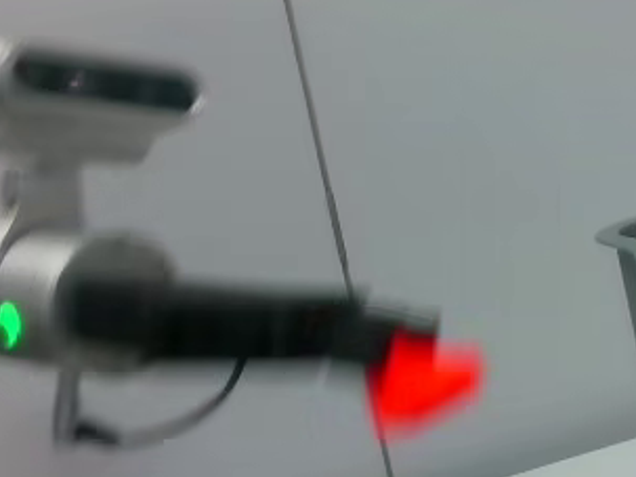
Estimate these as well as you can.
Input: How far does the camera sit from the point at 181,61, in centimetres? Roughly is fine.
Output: The depth is 81 centimetres.
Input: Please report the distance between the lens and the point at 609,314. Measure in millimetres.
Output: Roughly 880 millimetres from the viewpoint.
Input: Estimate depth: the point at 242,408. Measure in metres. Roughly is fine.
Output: Around 0.84 metres.
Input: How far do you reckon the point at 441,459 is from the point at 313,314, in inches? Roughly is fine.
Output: approx 16 inches
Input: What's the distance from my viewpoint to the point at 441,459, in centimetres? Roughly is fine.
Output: Somewhere near 87 centimetres.
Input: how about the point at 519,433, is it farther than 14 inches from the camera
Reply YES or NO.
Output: YES
